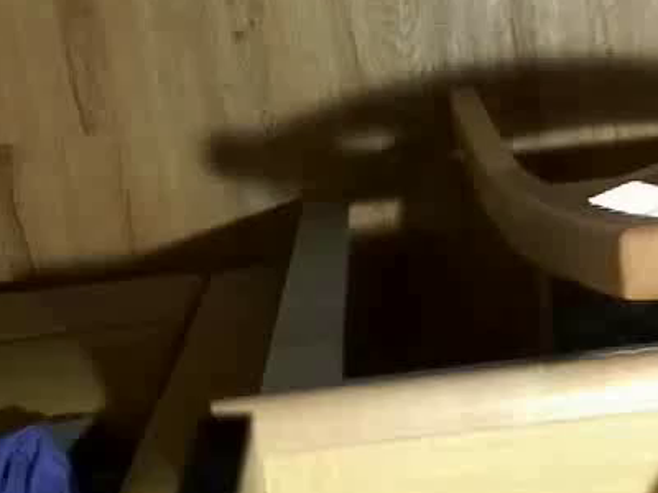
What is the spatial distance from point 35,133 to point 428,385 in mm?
909

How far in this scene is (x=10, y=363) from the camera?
1.036m

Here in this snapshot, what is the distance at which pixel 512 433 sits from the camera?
2.097 ft

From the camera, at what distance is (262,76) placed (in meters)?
1.419

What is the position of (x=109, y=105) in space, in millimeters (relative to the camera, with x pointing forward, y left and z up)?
(1431, 256, 163)

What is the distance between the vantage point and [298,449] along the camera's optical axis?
2.122ft

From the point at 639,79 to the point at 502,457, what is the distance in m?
0.864

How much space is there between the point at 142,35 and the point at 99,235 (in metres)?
0.243

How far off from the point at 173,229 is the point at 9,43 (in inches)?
11.12

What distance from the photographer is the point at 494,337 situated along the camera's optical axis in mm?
1433

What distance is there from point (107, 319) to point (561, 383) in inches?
23.58

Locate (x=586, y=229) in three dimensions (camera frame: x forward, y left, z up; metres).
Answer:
(0.558, -0.119, 0.008)

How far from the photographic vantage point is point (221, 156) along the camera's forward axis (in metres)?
1.438

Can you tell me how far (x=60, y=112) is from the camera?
1.434m

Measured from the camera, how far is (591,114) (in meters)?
1.412

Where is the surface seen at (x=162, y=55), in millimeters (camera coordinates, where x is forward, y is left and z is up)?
(1417, 193, 220)

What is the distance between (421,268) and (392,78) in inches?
8.91

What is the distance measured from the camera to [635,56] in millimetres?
1402
